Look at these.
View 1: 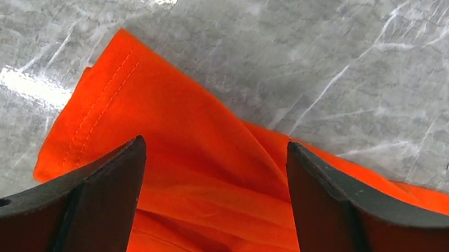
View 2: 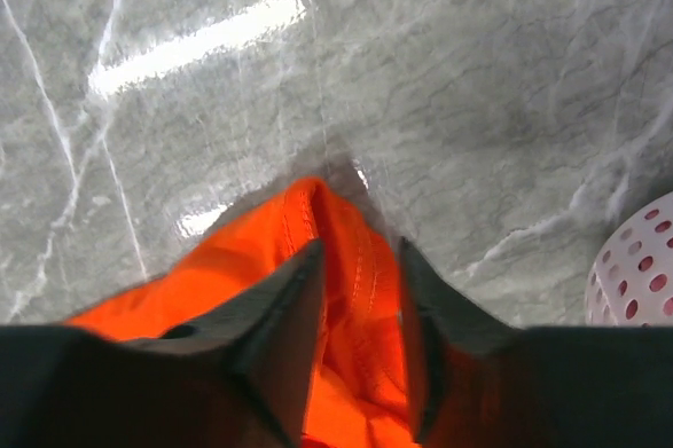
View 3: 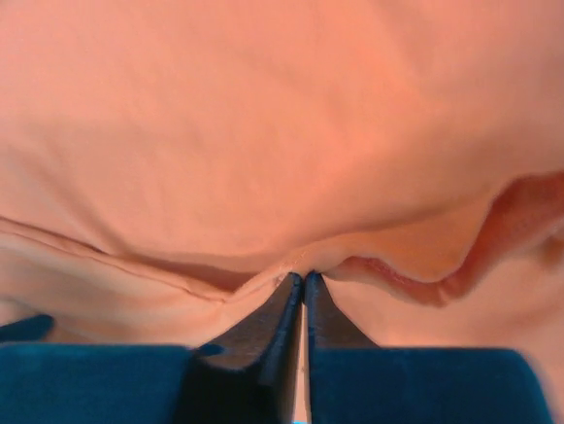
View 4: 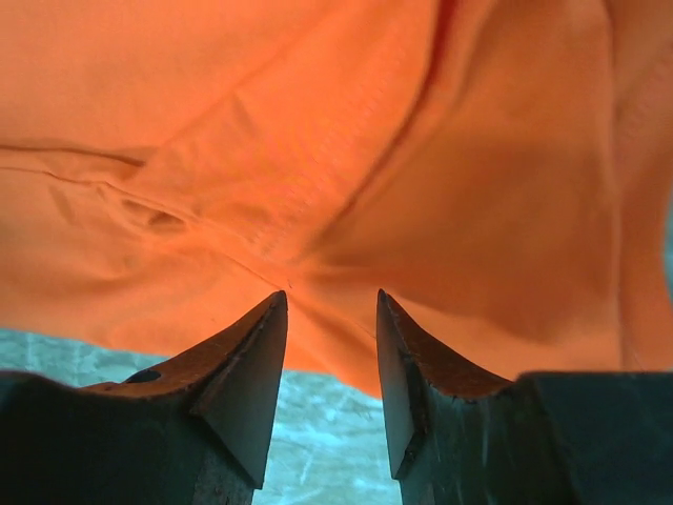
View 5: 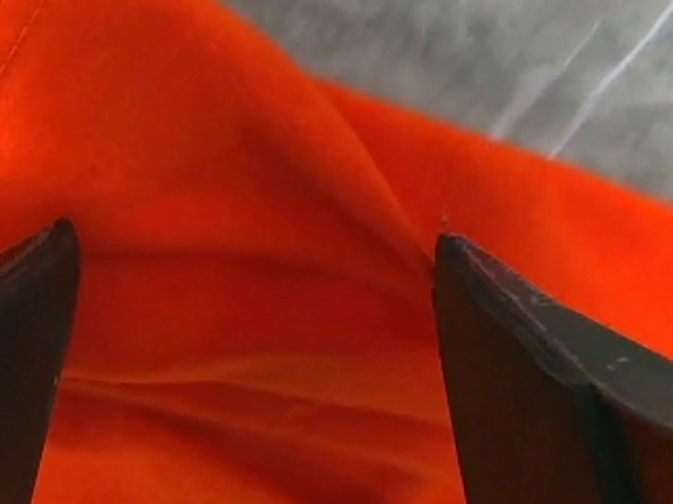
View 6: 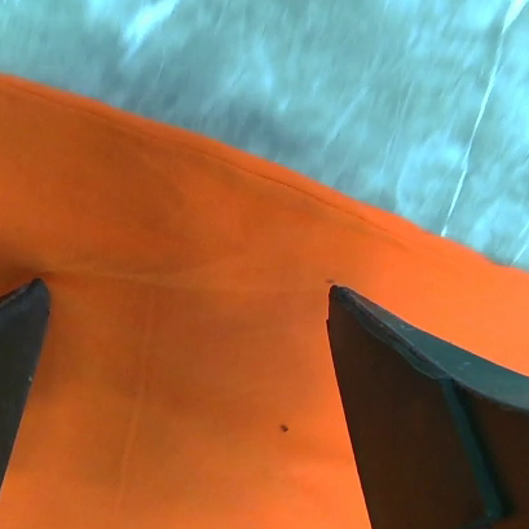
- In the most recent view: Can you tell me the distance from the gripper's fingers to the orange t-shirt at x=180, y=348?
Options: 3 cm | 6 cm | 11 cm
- 3 cm
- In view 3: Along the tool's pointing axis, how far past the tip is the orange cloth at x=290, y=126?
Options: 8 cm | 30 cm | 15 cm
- 8 cm
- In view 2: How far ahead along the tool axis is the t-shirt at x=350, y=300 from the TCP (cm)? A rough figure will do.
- 1 cm.
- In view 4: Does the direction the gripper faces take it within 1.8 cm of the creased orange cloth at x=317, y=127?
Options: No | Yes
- No
